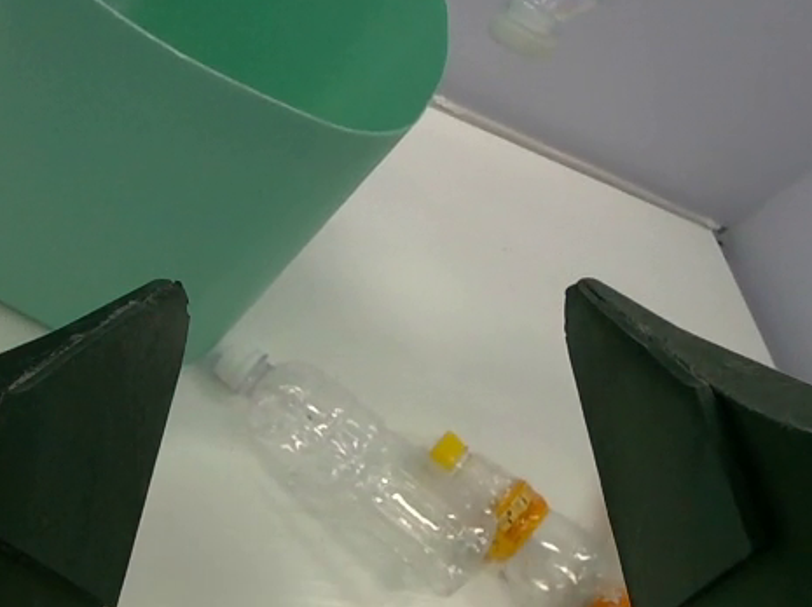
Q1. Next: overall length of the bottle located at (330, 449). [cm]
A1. 22.1 centimeters.

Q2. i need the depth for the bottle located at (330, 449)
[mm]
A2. 477 millimeters.

